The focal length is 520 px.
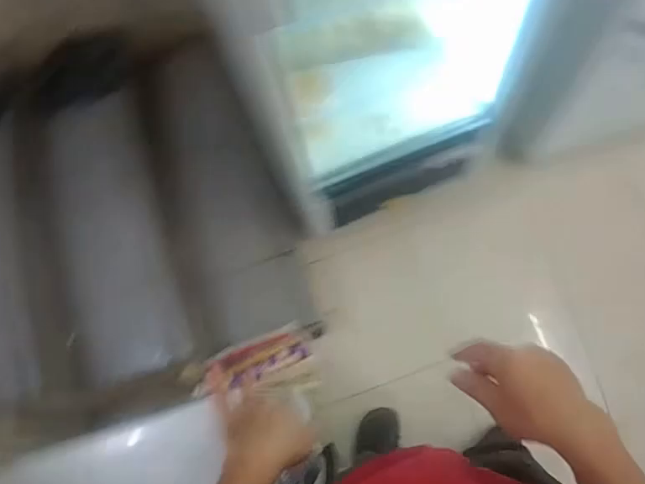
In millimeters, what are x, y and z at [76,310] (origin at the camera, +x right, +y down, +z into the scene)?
(-595, 155, 1140)

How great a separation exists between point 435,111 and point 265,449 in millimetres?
1004

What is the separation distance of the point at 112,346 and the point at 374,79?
2.772ft

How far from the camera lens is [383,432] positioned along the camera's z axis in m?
1.293

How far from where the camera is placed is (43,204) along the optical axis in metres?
1.181

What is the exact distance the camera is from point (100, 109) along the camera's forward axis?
1.311m

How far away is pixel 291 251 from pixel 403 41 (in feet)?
2.185

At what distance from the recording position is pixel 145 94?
1.360m

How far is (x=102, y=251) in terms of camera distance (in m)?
1.232

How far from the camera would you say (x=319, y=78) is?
3.158 feet

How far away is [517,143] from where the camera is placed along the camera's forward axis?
1377mm

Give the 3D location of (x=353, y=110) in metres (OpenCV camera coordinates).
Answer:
(0.067, -0.292, 1.120)

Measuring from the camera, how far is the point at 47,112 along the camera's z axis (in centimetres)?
124.6

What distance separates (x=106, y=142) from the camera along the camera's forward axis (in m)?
1.303

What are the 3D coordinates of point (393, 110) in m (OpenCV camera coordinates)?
(0.167, -0.312, 1.189)

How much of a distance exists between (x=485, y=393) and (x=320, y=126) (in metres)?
0.784

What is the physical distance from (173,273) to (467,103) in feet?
2.852

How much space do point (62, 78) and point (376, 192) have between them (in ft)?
3.069
